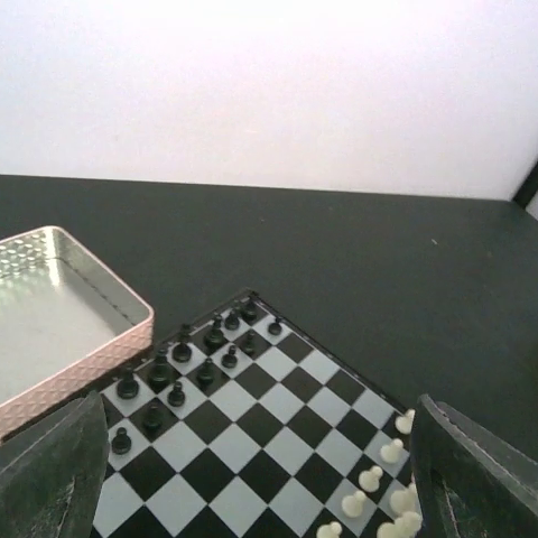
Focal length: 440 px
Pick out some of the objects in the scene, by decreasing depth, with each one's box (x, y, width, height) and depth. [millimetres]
- black chess piece: [241, 291, 17, 32], 470 mm
- black chess piece: [268, 316, 16, 20], 460 mm
- black chess piece: [224, 302, 17, 29], 453 mm
- black chess piece: [240, 330, 16, 26], 436 mm
- black chess piece: [204, 314, 22, 36], 430 mm
- black chess piece: [222, 344, 16, 25], 416 mm
- black chess piece: [173, 324, 19, 39], 409 mm
- black chess piece: [197, 358, 17, 26], 399 mm
- black chess piece: [148, 347, 23, 43], 387 mm
- white chess piece: [380, 438, 24, 26], 378 mm
- checkered chessboard: [92, 299, 319, 239], 376 mm
- black chess piece: [168, 381, 17, 26], 373 mm
- black chess piece: [117, 369, 22, 30], 368 mm
- black chess piece: [142, 402, 21, 28], 355 mm
- white chess piece: [359, 465, 24, 27], 350 mm
- white chess piece: [389, 489, 27, 27], 344 mm
- black chess piece: [111, 427, 21, 28], 334 mm
- white chess piece: [342, 490, 25, 28], 333 mm

